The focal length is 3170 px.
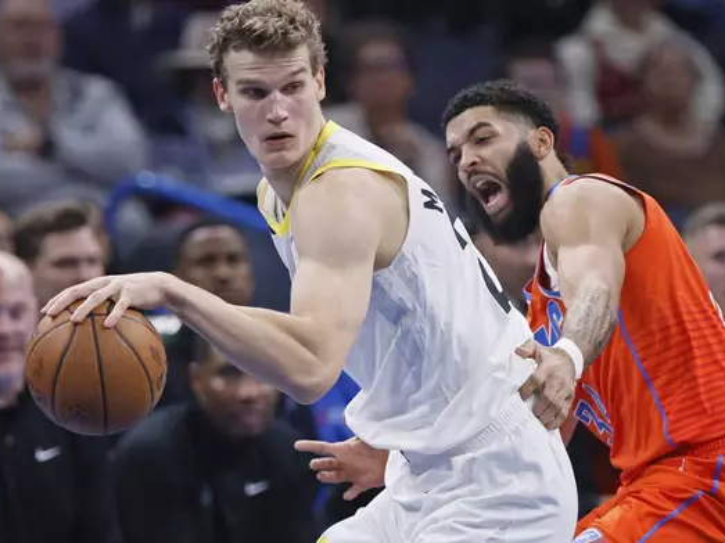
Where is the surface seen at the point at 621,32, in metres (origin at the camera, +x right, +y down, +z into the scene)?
(1.79, -1.65, 21.94)

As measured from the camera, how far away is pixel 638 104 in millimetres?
21547

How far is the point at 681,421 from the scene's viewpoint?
30.7 ft

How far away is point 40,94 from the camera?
1892 cm

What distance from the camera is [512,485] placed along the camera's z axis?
8.45m

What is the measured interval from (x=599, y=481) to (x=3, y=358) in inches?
124

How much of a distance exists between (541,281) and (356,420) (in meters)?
1.27

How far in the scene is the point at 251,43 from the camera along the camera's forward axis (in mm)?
8237

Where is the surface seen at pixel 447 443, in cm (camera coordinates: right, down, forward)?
(22, 46, 841)

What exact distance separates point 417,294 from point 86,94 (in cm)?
1146

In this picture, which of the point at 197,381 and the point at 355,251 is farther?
the point at 197,381

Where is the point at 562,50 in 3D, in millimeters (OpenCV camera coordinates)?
(1369, -1517, 21770)

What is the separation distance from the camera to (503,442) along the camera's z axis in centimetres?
845

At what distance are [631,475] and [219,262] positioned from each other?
533cm

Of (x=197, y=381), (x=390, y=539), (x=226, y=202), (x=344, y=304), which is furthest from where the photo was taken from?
(x=226, y=202)

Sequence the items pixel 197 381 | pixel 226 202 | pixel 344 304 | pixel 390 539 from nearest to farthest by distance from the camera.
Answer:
pixel 344 304 < pixel 390 539 < pixel 197 381 < pixel 226 202

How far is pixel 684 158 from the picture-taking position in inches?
803

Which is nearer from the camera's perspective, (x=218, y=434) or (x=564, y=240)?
(x=564, y=240)

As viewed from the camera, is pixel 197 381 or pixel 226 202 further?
pixel 226 202

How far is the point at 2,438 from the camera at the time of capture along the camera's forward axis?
1368 centimetres

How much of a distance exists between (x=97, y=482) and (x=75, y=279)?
4.40 feet

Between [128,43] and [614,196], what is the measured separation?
12.2 m

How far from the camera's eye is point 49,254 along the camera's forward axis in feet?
49.8
